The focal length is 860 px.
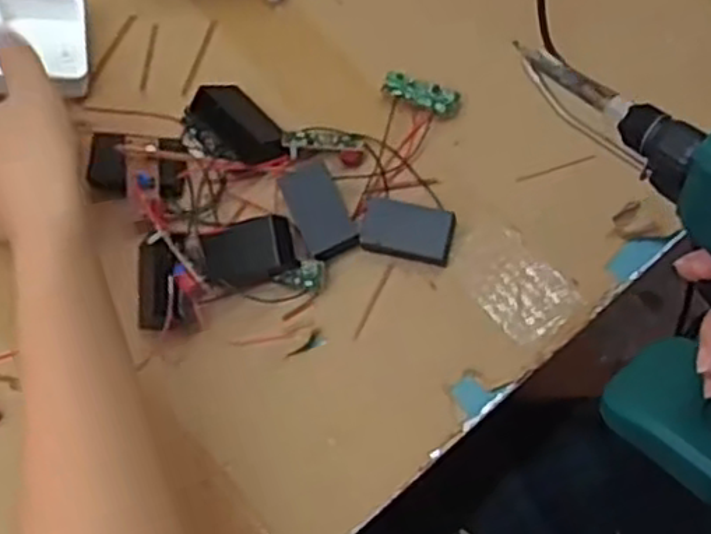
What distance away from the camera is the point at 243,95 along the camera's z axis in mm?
528

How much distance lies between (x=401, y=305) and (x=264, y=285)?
76 millimetres

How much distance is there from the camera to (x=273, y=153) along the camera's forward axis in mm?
507

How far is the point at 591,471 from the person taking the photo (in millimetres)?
552

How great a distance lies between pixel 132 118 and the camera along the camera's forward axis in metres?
0.546

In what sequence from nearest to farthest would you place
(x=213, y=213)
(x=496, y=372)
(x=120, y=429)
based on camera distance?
(x=120, y=429) < (x=496, y=372) < (x=213, y=213)

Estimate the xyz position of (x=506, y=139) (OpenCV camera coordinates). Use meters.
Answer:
(0.088, -0.073, 0.497)

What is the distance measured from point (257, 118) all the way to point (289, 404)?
0.162 meters

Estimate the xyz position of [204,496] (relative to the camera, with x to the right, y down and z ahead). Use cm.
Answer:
(-8.0, 12.6, 48.0)

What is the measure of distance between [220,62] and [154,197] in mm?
96

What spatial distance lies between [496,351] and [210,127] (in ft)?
0.671

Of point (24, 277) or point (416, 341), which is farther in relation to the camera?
point (416, 341)

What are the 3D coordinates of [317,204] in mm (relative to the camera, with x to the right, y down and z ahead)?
(-19, -34, 499)

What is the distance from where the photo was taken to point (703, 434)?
0.391 meters

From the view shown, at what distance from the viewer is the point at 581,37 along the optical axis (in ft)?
1.621

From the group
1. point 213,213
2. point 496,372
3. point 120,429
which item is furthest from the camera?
point 213,213

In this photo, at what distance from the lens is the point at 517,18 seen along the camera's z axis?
0.507 m

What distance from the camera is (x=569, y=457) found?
21.90 inches

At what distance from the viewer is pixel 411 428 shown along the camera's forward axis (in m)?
0.469

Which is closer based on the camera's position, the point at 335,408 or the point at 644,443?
the point at 644,443

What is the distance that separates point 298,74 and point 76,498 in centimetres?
27.4

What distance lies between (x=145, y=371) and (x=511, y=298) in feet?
0.668

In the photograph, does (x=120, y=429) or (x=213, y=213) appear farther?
(x=213, y=213)
